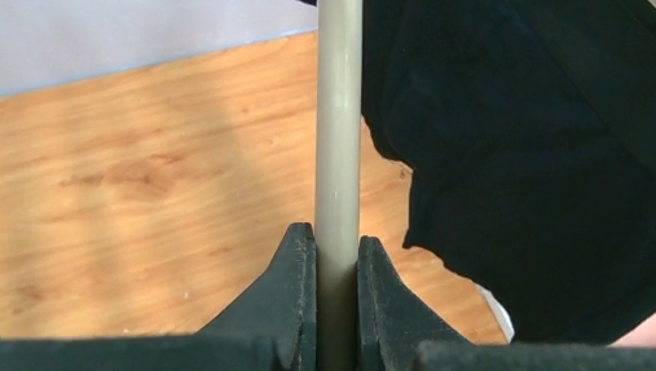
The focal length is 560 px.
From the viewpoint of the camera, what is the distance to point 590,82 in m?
0.22

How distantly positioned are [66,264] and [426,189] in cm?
38.4

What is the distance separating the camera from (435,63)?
32.8cm

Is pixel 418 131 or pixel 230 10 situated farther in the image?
pixel 230 10

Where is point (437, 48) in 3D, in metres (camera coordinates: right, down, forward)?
(0.064, -0.080, 0.322)

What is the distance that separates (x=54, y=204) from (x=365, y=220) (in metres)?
0.33

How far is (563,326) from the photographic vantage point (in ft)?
0.97

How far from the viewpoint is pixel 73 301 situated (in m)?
0.55

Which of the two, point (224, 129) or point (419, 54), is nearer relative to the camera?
point (419, 54)

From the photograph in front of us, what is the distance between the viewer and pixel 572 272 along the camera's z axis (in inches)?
11.03

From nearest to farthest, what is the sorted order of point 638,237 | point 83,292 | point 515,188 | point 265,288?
point 265,288
point 638,237
point 515,188
point 83,292

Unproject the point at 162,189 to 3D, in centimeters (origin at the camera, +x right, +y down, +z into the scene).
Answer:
(-18.1, 0.4, 62.0)

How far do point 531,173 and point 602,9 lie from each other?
0.10 m

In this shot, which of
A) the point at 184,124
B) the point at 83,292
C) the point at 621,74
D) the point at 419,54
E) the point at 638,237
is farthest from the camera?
the point at 184,124

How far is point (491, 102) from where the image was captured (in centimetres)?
30.1

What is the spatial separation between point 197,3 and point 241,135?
15.8 centimetres

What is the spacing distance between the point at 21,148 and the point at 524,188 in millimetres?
546

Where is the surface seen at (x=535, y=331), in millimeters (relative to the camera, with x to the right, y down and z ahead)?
(121, 85, 321)

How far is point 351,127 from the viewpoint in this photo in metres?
0.12

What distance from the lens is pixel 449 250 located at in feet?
1.24

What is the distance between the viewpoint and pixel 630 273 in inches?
9.68

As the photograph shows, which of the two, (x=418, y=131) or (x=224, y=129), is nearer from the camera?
(x=418, y=131)

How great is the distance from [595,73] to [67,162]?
0.56m
